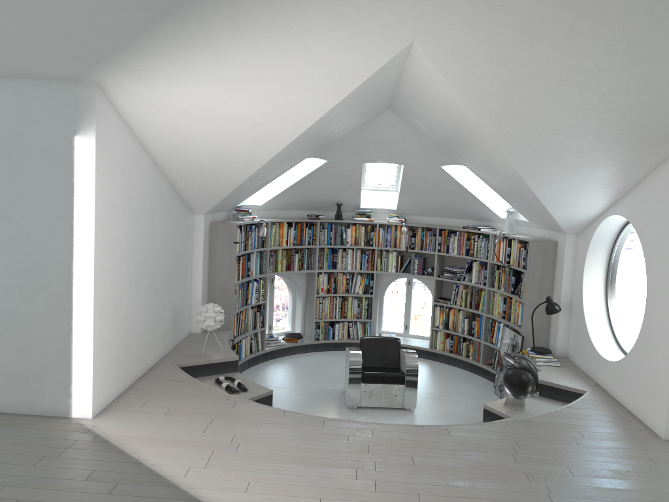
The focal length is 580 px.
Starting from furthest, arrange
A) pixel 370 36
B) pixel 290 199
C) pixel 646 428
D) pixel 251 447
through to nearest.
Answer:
pixel 290 199 > pixel 646 428 > pixel 251 447 > pixel 370 36

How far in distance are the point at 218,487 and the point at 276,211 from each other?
17.8ft

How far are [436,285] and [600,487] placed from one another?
4.98 meters

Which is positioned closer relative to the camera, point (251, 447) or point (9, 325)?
point (251, 447)

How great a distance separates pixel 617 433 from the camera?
4800 millimetres

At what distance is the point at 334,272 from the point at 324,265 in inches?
12.0

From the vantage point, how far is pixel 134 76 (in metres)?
4.23

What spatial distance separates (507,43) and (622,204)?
289cm

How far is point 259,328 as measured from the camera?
826 cm

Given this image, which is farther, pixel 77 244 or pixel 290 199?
pixel 290 199

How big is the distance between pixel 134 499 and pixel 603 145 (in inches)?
170

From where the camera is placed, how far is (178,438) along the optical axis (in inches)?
169

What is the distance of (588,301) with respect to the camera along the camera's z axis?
6.56 m

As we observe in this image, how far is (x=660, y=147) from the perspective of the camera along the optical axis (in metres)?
4.71

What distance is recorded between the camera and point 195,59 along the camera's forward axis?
3985 mm

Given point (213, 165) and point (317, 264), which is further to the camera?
point (317, 264)

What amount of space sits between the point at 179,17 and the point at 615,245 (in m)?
5.17

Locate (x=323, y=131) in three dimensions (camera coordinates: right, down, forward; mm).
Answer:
(-109, -982, 5546)

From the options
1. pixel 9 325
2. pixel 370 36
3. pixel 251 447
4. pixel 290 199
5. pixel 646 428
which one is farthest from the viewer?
pixel 290 199

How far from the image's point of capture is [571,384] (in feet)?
19.6

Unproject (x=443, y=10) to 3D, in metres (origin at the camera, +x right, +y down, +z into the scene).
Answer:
(0.63, -1.29, 3.35)

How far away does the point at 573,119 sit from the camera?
4.39m

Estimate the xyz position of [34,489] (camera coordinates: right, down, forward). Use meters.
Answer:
(-1.83, 1.56, 3.53)
